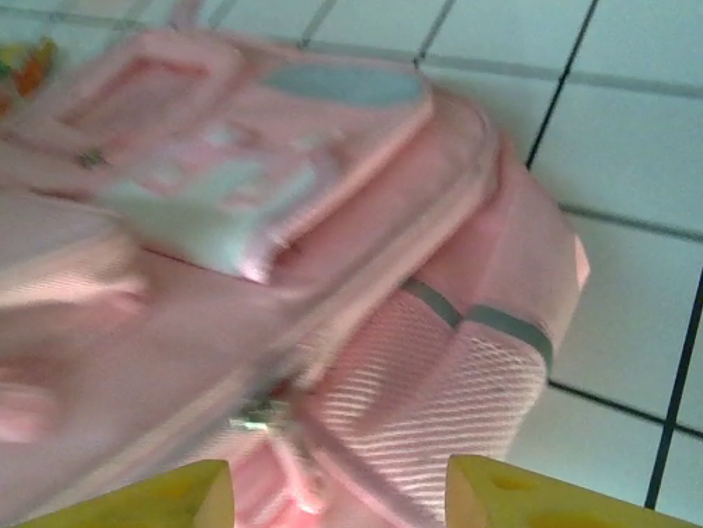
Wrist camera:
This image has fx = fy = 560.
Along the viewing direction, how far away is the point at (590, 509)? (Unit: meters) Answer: The camera sees the point at (590, 509) at a depth of 0.071 meters.
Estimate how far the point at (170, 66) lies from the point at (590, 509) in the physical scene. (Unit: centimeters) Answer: A straight line from the point at (590, 509) to the point at (170, 66) would be 35.6 centimeters long.
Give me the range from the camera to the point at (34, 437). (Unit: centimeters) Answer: Along the camera's viewing axis, the point at (34, 437) is 14.3 centimeters out.
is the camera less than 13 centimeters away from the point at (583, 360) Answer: no
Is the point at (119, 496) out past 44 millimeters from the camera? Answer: yes
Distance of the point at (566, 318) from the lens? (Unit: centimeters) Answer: The distance between the lens and the point at (566, 318) is 23.6 centimeters.
